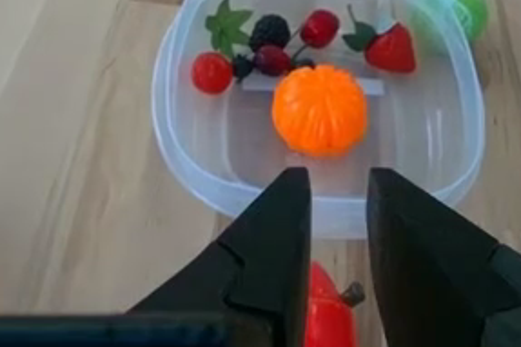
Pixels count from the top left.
How wide is the orange fruit at (320, 100), for grasping purposes? [millimetres]
=> 50 millimetres.
